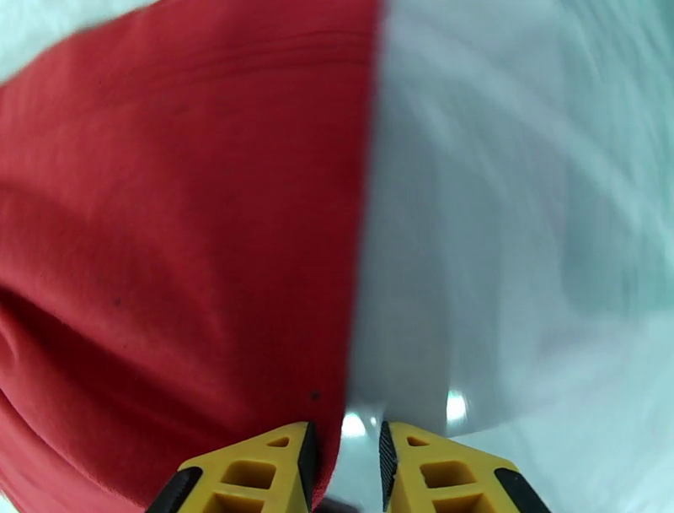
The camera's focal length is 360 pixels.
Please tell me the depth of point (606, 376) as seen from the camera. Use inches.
approx. 3.5in

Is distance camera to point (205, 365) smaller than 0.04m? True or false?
false

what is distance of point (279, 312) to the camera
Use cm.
approx. 8.6cm

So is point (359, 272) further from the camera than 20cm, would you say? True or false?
false

